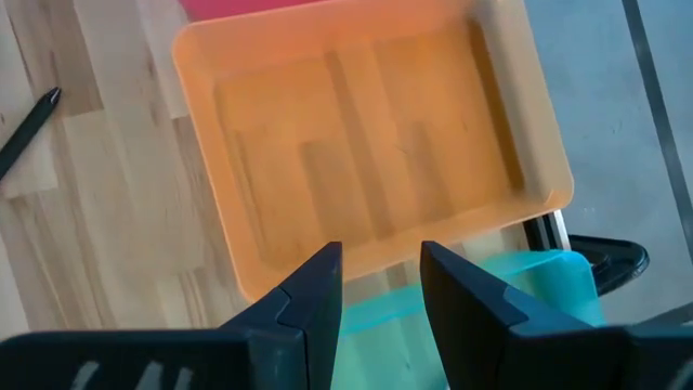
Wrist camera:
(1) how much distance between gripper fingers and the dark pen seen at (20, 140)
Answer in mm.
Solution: I'd put it at 298 millimeters.
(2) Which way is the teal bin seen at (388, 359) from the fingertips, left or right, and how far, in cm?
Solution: 1.9 centimeters to the right, more or less.
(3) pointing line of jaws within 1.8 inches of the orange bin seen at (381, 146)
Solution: Yes.
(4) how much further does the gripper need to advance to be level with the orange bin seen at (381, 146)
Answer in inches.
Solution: Around 8.3 inches to go.
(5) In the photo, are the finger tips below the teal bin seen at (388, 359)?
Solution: No.
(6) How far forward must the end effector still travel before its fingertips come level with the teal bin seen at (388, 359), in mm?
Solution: 140 millimeters more.
